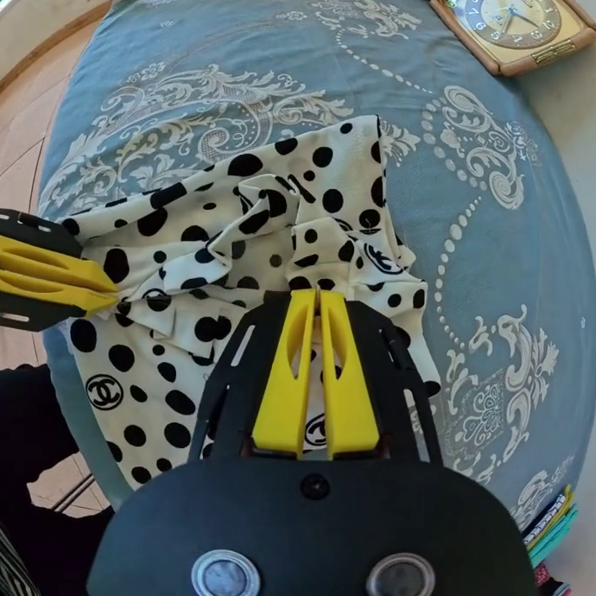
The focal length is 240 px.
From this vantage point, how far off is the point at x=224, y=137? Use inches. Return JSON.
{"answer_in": 8.8}

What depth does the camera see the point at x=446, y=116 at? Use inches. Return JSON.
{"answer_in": 10.3}

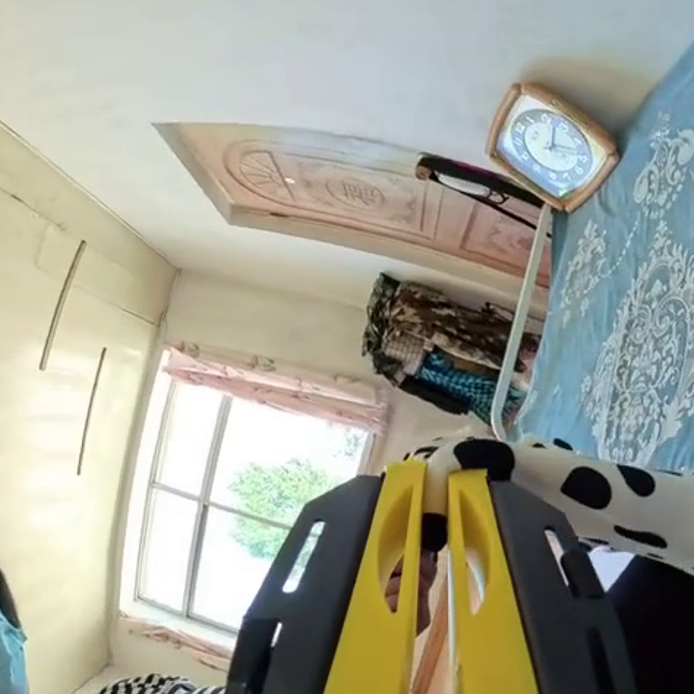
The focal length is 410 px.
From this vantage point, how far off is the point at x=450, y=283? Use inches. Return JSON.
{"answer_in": 103.0}

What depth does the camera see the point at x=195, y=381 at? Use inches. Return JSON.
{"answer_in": 144.5}

